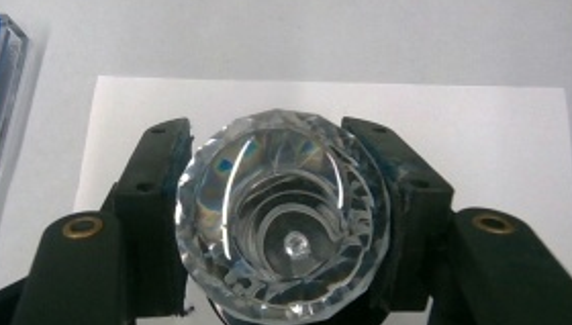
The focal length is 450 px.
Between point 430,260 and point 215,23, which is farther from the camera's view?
point 215,23

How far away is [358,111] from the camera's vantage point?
142mm

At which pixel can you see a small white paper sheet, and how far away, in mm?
(485, 146), 137 mm

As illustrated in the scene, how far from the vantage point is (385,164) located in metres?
0.092

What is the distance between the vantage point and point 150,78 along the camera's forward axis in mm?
150

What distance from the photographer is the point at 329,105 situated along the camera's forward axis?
14.3 centimetres

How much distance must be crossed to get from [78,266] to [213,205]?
0.029m

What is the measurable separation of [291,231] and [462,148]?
0.074 m

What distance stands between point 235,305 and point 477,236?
43 millimetres

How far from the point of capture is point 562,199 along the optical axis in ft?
0.429

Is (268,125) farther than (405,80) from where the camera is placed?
No

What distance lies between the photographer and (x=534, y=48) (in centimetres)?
14.6

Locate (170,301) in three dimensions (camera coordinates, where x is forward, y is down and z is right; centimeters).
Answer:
(8.3, 2.7, -2.2)

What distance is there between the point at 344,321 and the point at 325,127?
0.043m

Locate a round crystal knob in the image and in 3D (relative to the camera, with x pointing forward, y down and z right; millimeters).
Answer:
(280,234), at (86, 14, -1)

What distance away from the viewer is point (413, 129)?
5.49 inches

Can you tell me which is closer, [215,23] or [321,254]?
[321,254]

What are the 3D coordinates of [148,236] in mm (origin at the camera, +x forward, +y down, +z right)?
(79, 14, -25)

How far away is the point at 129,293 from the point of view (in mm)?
69
